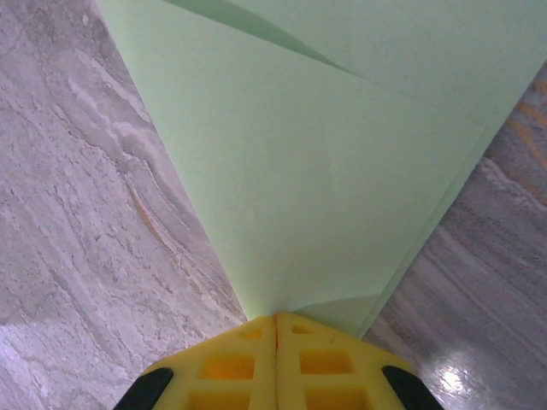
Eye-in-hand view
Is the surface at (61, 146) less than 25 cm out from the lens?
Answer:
Yes.
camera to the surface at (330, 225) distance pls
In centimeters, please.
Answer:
8.0 cm.
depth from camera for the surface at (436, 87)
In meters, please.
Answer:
0.065 m.
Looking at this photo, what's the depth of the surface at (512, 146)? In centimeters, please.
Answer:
6.3 cm.
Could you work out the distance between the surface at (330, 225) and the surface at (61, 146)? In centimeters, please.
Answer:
9.3 cm.
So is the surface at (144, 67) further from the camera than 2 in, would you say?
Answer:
Yes.
